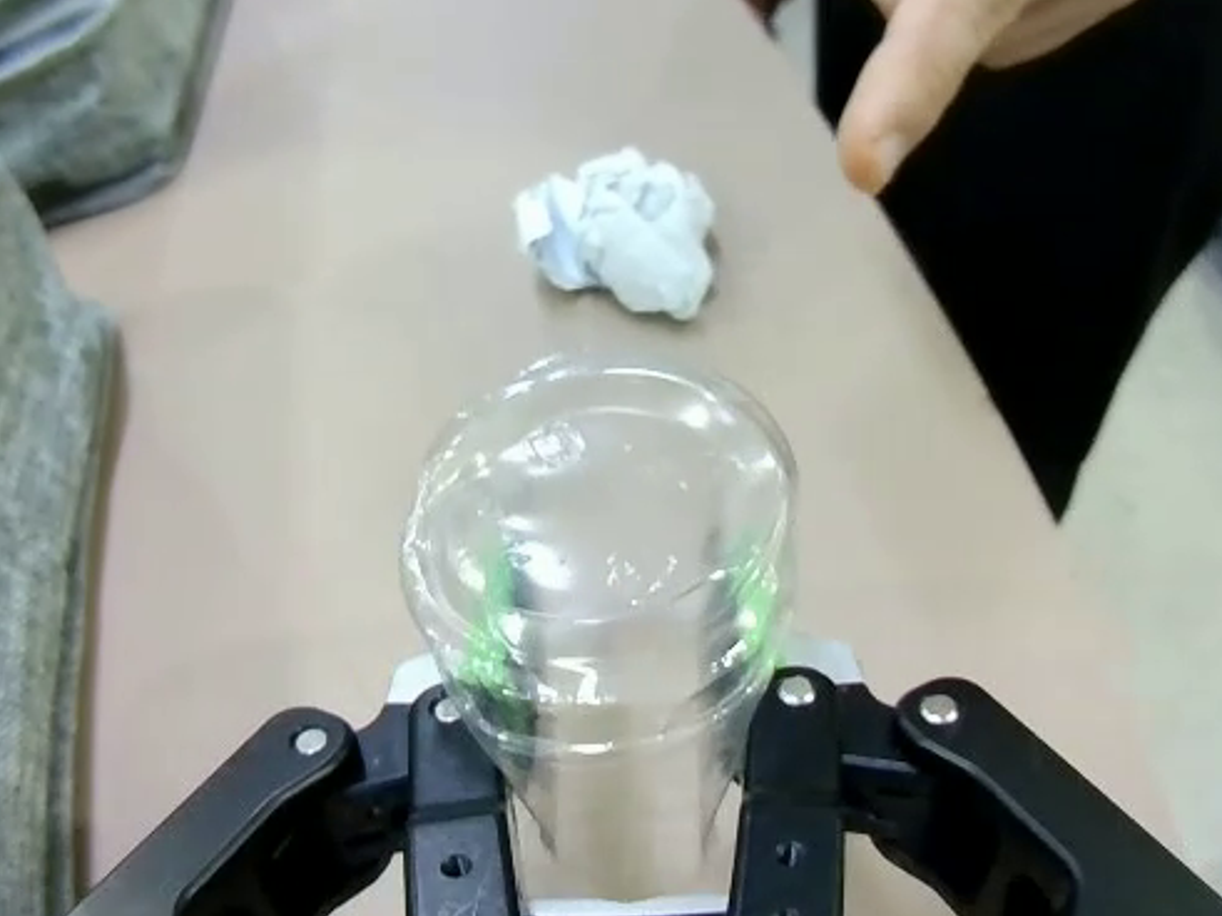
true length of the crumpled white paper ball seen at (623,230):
64mm
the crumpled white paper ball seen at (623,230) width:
43mm
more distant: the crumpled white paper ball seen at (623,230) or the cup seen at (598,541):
The crumpled white paper ball
